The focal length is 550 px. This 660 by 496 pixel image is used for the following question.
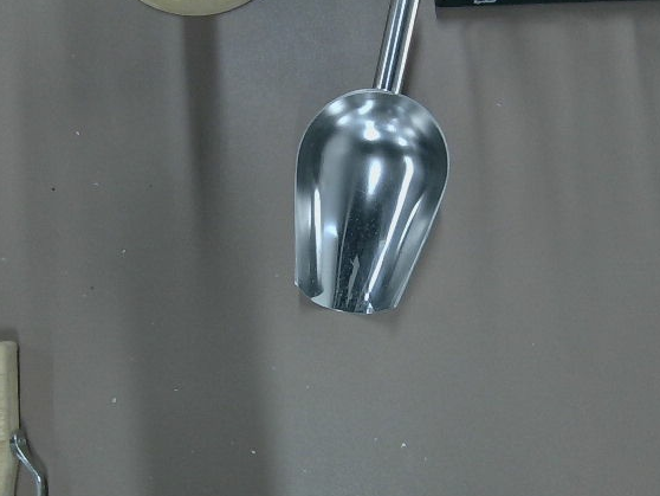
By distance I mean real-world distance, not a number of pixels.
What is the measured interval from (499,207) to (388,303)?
0.105m

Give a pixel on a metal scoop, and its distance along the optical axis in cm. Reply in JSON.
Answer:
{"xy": [373, 217], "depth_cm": 35.1}

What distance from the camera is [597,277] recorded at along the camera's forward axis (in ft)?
1.254

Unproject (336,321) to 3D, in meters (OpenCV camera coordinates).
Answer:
(0.004, 0.051, 0.381)

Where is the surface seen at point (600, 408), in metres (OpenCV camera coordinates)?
(0.184, 0.110, 0.379)

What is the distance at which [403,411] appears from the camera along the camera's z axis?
14.92 inches

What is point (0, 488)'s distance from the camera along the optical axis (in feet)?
1.209

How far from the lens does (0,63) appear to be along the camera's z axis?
0.387 m

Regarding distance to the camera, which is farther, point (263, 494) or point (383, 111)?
point (263, 494)

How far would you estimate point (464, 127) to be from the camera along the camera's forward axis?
0.386 metres

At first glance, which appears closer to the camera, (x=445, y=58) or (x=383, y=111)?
(x=383, y=111)

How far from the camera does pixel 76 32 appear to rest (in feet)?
1.272

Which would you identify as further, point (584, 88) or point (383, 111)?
point (584, 88)

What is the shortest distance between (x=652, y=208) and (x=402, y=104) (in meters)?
0.194

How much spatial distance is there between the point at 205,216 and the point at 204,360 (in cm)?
10.1

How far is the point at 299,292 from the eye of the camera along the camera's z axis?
0.382 m

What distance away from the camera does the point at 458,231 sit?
38.4 cm

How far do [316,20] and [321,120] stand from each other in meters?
0.091
